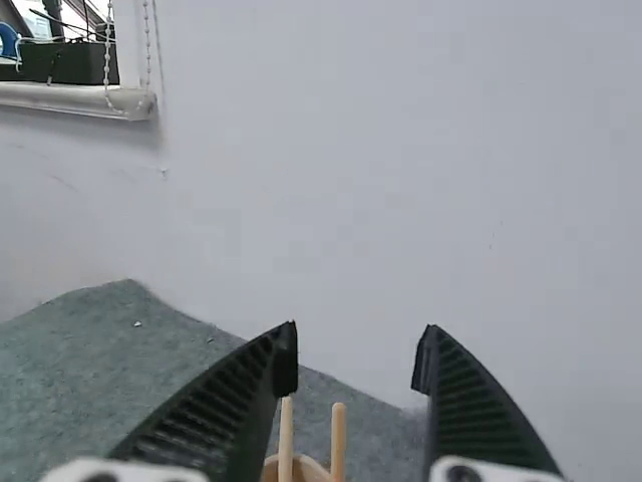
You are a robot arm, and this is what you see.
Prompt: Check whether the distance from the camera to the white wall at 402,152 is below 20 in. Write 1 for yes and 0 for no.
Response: 1

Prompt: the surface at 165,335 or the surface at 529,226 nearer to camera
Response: The surface at 529,226.

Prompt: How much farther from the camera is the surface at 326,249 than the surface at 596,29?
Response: Just about 6.6 in.

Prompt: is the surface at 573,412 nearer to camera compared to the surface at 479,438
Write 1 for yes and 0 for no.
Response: 0

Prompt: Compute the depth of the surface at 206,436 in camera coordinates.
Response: It's 3.2 in away.

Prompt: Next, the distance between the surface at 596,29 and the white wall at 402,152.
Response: Around 5.8 in.

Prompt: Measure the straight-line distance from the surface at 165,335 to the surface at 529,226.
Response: Straight line: 15.5 in.

